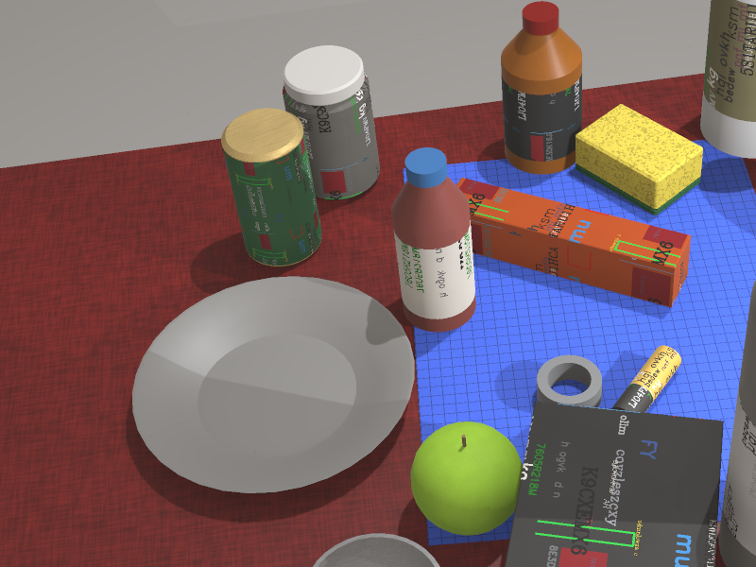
Depth estimate for the can at 272,186, please. I need it in m. No need to be exact.
Answer:
1.07
depth from camera for the spot at pixel 490,489
I need it in m. No need to be exact.
Answer:
0.89
How much is the distance from the bottle at 541,93 to the spot at pixel 155,33? I need it in m. No need to be exact.
Answer:
2.04
From the spot at pixel 490,489, how far is the can at 272,186? I need it in m. No need to be exact.
Answer:
0.32
What's the distance from my viewpoint to the bottle at 541,93? I need it in m. No need to be exact.
Answer:
1.13
Need depth of the spot at pixel 332,134 from the camera. I need it in m. No need to be exact.
Answer:
1.13
the depth at the spot at pixel 360,98? I need it in m. No need to be exact.
Answer:
1.13
Would you say the spot at pixel 713,358 sits under 2 m away from the camera?
Answer:
Yes
